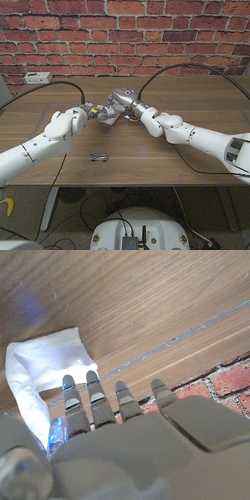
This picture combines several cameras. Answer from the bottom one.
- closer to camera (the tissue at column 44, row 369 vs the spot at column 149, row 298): The tissue at column 44, row 369
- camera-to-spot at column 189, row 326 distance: 11.4 inches
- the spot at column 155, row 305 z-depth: 8.4 inches
